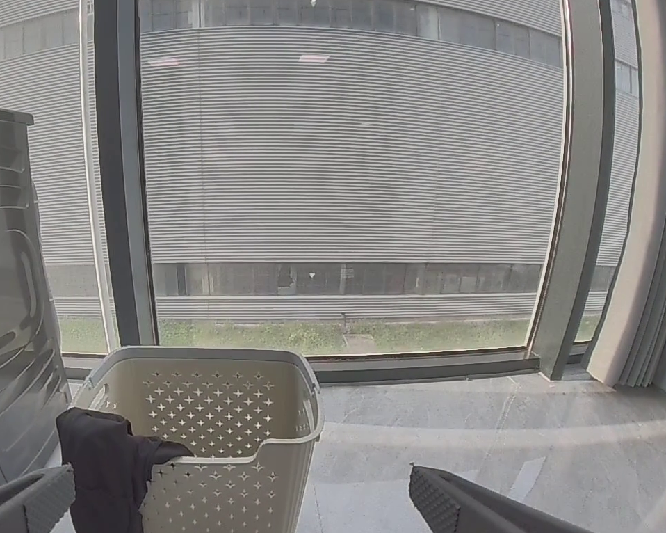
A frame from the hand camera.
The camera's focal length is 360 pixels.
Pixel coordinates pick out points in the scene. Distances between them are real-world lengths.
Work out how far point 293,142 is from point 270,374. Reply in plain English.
The straight-line distance between point 293,142 and point 270,374 is 64.8 cm.
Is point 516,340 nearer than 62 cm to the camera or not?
No
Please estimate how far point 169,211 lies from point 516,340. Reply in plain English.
distance from point 169,211 to point 516,340 is roughly 134.8 cm
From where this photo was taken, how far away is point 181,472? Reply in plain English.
Looking through the camera, point 181,472 is about 40.7 cm away.
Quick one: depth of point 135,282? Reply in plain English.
From where the picture was taken, point 135,282 is about 88.8 cm away.
